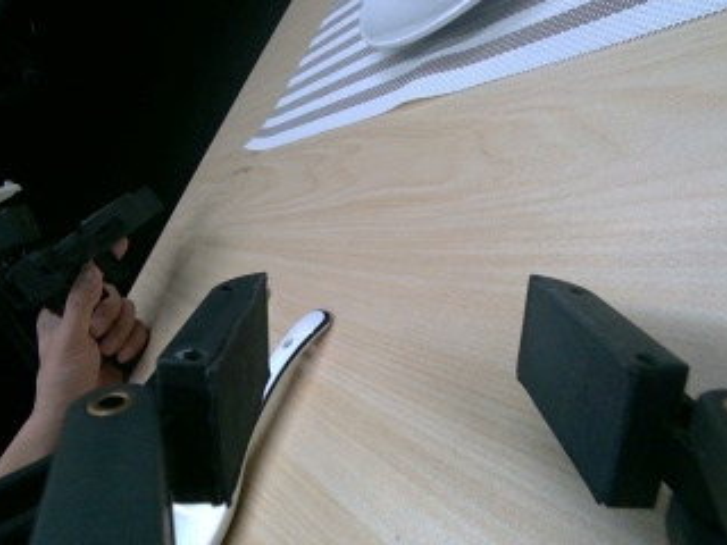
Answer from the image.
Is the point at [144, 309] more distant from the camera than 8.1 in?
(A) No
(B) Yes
B
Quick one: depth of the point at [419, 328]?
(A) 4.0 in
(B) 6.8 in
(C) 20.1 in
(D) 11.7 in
B
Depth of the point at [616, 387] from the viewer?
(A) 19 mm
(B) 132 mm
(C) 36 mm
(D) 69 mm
D
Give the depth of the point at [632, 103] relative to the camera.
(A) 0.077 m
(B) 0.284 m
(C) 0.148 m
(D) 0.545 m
C
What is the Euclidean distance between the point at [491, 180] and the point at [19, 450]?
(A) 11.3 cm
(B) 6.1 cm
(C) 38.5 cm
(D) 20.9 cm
C
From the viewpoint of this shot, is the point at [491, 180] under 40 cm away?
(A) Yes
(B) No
A
